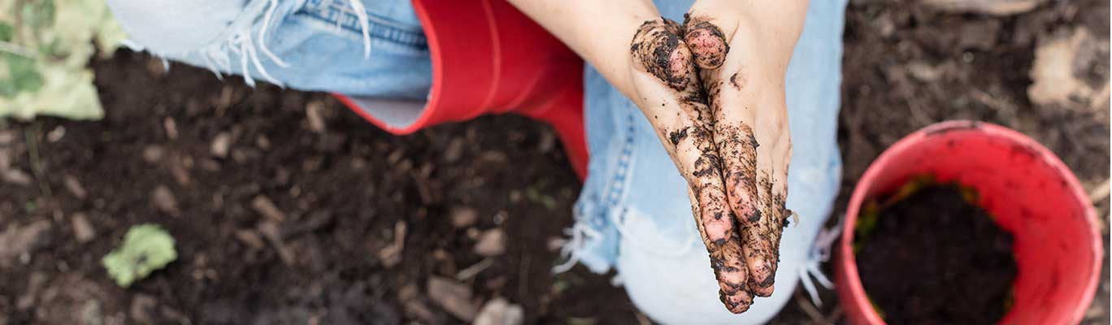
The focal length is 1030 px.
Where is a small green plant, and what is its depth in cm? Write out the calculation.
Position in the image: (141, 254)
Edges: (108, 274), (169, 235)
Apparent size = √((169 − 108)² + (274 − 235)²) = 72 px
Physical size ≈ 4.9 cm
Distance = focal length × physical size / apparent size = 1030 × 4.9 / 72 = 70.1 cm
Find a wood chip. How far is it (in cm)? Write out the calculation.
Position in the image: (1059, 69)
Edges: (1049, 104), (1075, 29)
Apparent size = √((1075 − 1049)² + (104 − 29)²) = 79 px
Physical size ≈ 5.3 cm
Distance = focal length × physical size / apparent size = 1030 × 5.3 / 79 = 69.1 cm
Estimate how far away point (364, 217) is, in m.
0.70
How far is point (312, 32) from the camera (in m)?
0.51
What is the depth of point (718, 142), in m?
0.40
